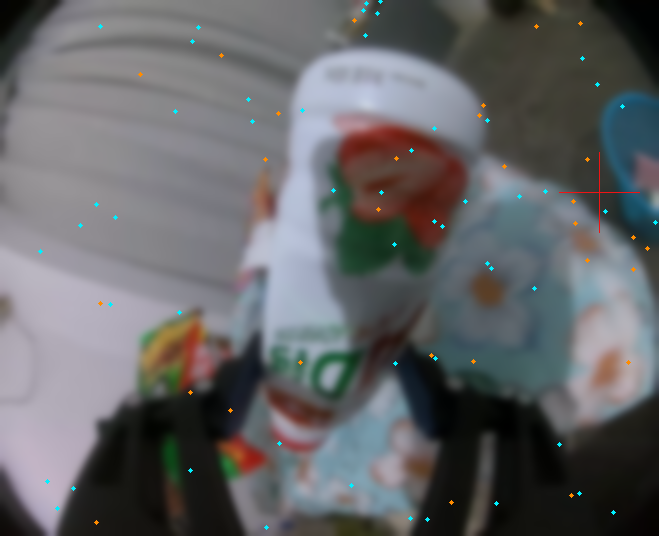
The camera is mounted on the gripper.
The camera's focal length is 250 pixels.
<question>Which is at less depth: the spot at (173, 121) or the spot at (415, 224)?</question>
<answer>the spot at (415, 224)</answer>
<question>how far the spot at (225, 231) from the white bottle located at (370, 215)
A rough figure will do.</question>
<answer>1271 mm</answer>
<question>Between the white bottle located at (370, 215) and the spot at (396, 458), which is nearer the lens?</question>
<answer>the white bottle located at (370, 215)</answer>
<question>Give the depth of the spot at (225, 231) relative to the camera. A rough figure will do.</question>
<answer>1201 mm</answer>
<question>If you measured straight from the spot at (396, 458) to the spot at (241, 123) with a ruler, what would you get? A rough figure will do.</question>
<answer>1190 mm</answer>
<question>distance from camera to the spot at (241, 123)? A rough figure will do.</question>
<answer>932 mm</answer>
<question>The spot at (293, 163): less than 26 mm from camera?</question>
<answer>no</answer>
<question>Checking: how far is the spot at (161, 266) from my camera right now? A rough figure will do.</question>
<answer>1205 mm</answer>
